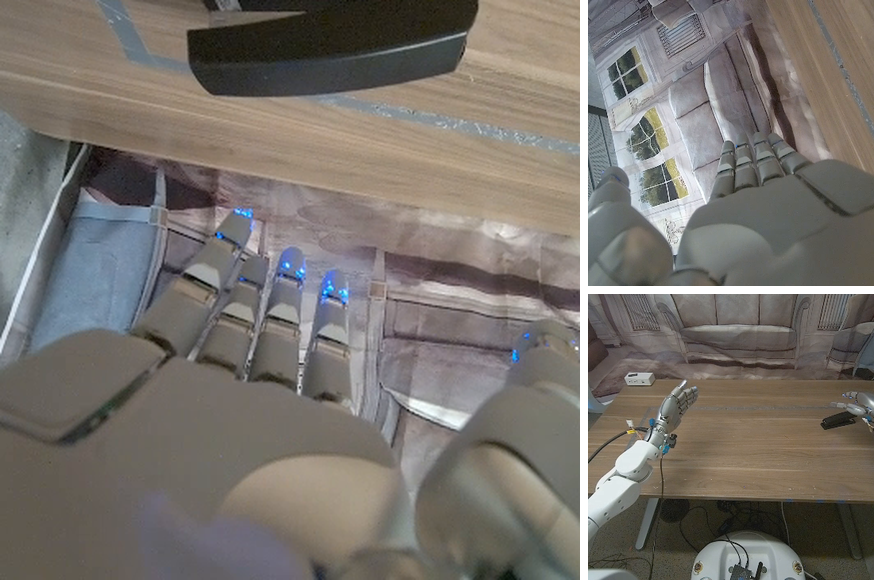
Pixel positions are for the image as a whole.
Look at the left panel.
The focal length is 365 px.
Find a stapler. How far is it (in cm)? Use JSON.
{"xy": [327, 46], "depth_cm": 17.9}
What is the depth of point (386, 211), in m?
0.58
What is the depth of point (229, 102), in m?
0.35
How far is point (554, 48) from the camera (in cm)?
22.1
